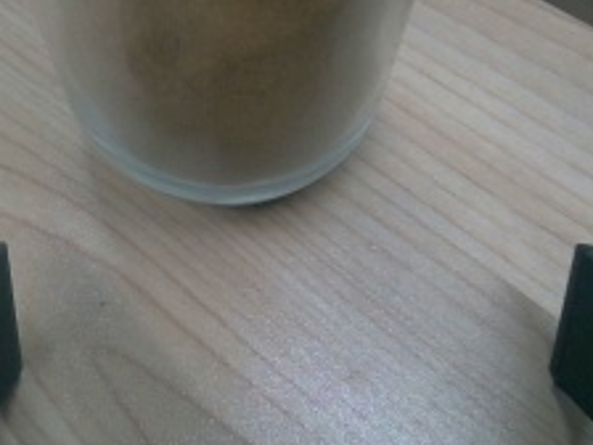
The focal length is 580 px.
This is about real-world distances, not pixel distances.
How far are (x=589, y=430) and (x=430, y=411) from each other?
0.019 meters

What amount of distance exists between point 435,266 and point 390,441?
0.027 m

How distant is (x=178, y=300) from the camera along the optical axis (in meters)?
0.083

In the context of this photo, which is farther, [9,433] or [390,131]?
[390,131]

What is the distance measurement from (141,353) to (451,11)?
0.087 m

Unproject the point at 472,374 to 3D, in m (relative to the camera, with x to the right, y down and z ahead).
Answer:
(0.024, 0.021, 0.082)

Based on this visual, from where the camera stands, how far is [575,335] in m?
0.072

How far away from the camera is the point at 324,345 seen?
3.24 inches

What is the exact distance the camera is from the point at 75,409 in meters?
0.074

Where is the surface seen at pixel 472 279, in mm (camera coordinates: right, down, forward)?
(26, 9, 89)

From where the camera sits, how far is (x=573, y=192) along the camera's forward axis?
0.323 ft

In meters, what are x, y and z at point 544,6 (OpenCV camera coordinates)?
(0.048, -0.042, 0.119)

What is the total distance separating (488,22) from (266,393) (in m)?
0.083

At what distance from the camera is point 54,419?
7.3 cm

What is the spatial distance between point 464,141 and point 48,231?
0.070 meters

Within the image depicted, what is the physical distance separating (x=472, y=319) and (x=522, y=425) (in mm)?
15

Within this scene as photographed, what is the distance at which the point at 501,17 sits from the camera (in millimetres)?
116

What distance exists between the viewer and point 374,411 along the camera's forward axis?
0.079 meters

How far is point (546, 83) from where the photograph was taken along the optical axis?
10.9 cm
